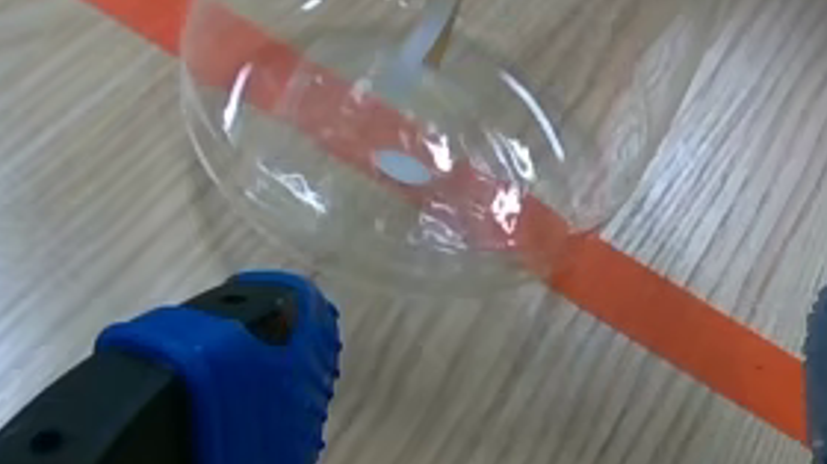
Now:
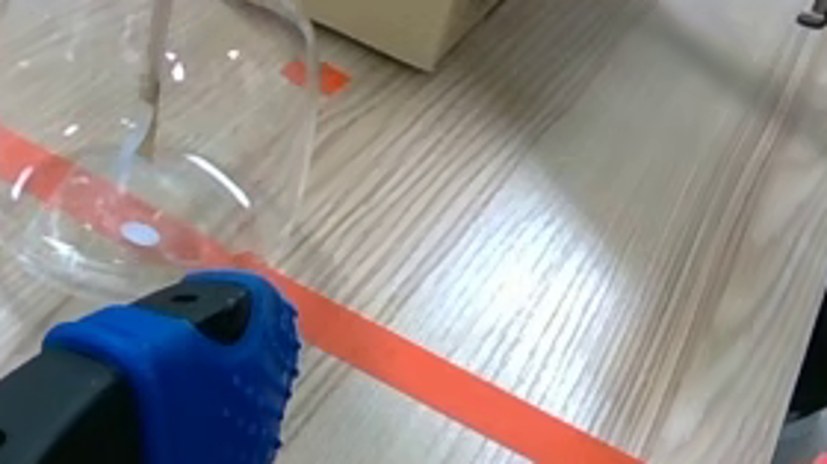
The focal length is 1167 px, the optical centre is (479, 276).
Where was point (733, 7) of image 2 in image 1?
out of view
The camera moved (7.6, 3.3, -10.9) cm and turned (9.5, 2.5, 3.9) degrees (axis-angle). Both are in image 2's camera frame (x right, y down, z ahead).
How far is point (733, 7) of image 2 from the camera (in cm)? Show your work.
In image 1: out of view, so can't triangulate
Depth by eye: about 58.6 cm
